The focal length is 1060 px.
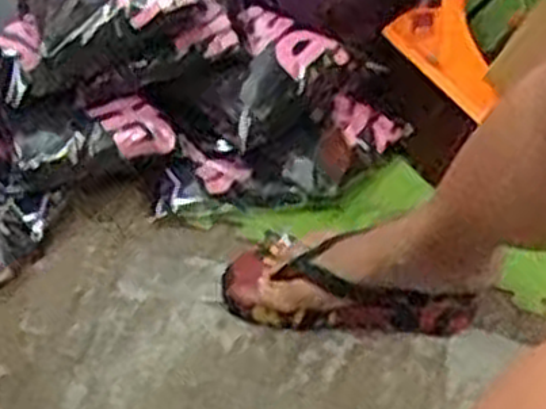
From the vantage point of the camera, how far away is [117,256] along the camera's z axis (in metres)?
1.128

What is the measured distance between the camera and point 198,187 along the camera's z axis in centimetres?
116.8

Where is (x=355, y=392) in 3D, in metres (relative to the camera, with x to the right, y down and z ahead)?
(0.075, 0.172, 0.977)

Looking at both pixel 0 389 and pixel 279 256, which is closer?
pixel 0 389

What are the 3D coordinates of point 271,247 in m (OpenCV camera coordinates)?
(-0.002, 0.044, 1.107)

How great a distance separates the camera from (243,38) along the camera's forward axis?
1.169 meters

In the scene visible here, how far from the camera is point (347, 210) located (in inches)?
46.06

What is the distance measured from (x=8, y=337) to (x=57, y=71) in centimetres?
29.1

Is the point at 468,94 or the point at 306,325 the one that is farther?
the point at 468,94

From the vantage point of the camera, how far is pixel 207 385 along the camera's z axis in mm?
990

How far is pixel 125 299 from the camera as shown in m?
1.067

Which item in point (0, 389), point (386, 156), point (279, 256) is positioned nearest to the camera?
point (0, 389)

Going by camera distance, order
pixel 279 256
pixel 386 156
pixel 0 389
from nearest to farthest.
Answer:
pixel 0 389 < pixel 279 256 < pixel 386 156

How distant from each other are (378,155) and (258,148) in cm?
15.4

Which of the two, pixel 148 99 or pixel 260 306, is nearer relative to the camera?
pixel 260 306

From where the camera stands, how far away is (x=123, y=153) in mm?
1148

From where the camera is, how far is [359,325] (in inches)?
40.54

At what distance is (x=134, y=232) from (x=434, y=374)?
0.360 m

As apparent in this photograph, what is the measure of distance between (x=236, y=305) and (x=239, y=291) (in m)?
0.015

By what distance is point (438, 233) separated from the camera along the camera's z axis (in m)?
0.922

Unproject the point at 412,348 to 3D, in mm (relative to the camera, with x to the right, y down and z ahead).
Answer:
(132, 137, 1016)

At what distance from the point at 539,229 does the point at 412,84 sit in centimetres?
45.1

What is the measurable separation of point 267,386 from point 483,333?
0.216 m
